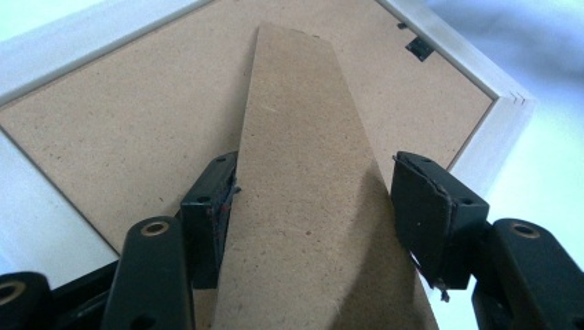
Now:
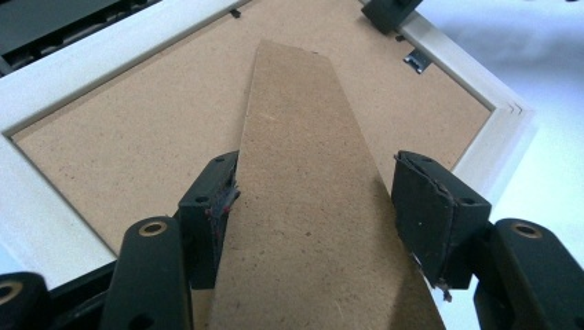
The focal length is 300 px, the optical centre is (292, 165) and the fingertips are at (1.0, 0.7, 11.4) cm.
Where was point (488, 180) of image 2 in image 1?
[493, 168]
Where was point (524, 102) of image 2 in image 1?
[526, 92]
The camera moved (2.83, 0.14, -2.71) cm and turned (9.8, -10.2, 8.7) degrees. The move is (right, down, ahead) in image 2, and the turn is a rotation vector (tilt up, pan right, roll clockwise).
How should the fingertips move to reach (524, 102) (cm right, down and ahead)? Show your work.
Match in image 1: (526, 92)
Lens distortion: small
Corrected for the turn = (526, 92) rotated by (-9.8, 10.2, -8.7) degrees = (601, 94)
Parallax in x = 601 − 524 = 77 px
Pixels from centre = 601 − 292 = 309 px
Depth = (focal length × move right − pixels from centre × move ahead) ÷ parallax = (300 × 2.83 − 309 × (-2.71)) ÷ 77 = (849 − (-837.39)) ÷ 77 = 1686.39 ÷ 77 = 21.9 cm
Right of the camera ≈ 17.1 cm
Down from the camera ≈ -4.7 cm
Offset = (right, down, depth) − fingertips = (17.1, -4.7, 21.9) − (1.0, 0.7, 11.4) = (16.1, -5.4, 10.5) cm
Between the fingers? no
